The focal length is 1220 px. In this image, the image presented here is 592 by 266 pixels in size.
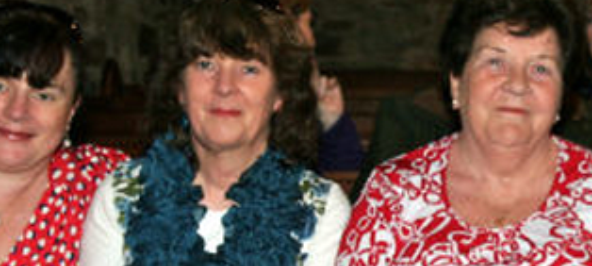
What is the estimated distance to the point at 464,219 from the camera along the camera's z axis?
2.29 m

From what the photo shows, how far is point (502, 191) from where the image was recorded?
2.34 metres

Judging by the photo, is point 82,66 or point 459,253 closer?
point 459,253

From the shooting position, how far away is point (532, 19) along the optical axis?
234 centimetres

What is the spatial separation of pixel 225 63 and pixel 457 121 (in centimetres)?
60

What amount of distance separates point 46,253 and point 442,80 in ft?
2.85

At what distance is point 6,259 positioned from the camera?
246cm

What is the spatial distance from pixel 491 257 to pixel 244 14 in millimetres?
714

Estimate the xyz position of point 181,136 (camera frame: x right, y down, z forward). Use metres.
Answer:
(-0.24, 0.01, 2.58)

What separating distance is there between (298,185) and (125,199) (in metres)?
0.35

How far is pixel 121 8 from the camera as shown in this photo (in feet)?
26.3

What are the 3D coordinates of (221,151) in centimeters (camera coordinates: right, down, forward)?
(-15, 4, 250)

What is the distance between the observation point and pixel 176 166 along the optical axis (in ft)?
8.22

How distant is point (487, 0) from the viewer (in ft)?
7.75

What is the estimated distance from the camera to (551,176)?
7.69 ft

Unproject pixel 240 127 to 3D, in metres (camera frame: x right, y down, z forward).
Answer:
(-0.11, -0.01, 2.47)

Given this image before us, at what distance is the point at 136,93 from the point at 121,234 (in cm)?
459

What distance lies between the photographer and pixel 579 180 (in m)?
2.29

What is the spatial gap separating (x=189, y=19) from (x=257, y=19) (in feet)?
0.45
